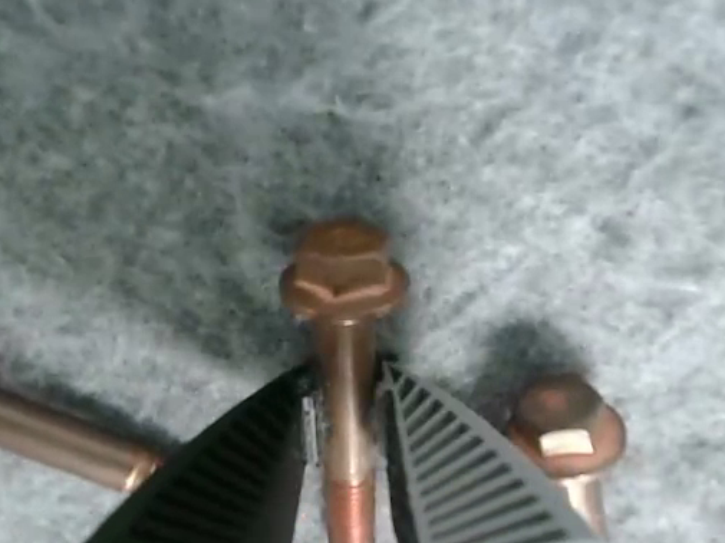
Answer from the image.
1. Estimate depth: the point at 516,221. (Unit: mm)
around 93 mm
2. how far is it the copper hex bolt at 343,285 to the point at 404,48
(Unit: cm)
around 3.2 cm
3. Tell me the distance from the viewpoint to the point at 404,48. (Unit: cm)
around 8.5 cm
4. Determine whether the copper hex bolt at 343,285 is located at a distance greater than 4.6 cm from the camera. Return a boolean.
true
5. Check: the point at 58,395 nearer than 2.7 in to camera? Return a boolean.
false
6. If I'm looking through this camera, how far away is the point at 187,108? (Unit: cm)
around 9.0 cm
